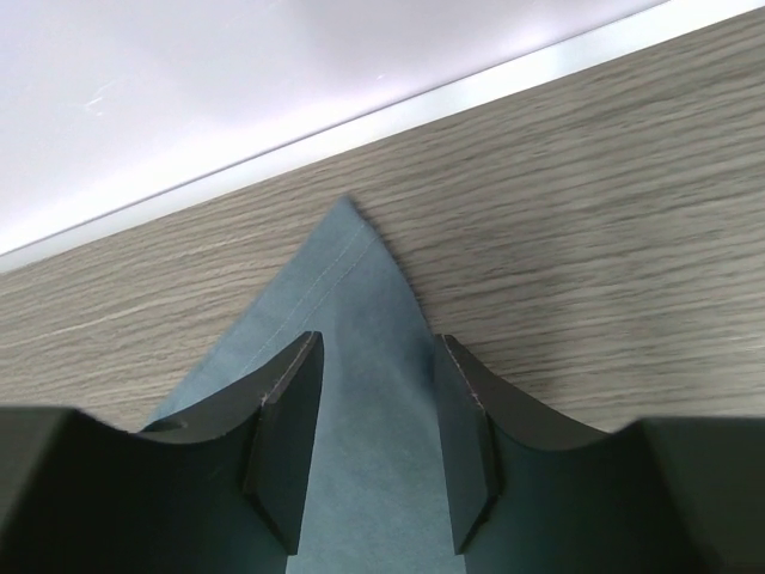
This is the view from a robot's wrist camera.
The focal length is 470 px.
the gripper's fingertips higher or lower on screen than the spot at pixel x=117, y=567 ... higher
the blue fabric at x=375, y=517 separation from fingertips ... 64 millimeters
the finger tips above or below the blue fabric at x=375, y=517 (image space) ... above
